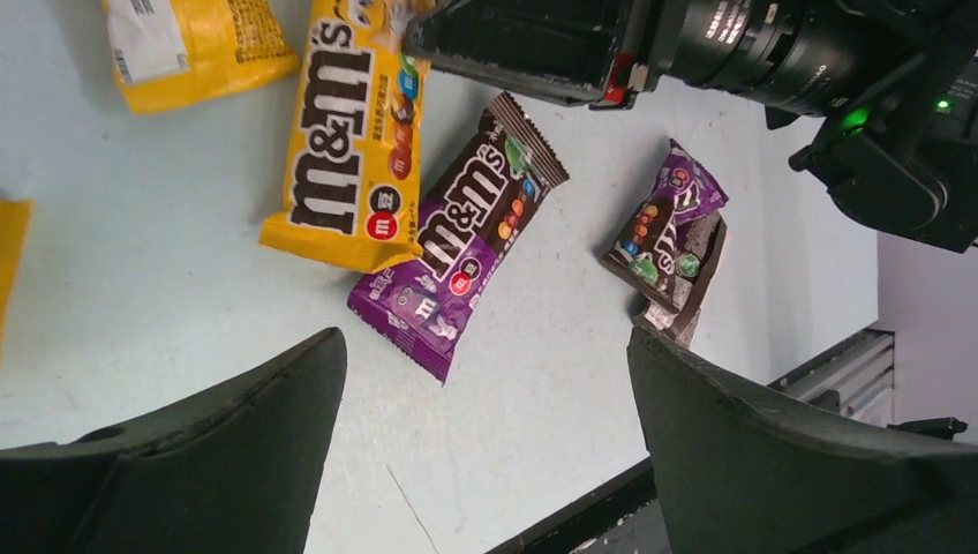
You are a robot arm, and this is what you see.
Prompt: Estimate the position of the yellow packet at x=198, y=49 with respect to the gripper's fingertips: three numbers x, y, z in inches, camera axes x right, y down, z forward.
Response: (-4.0, -3.9, 1.0)

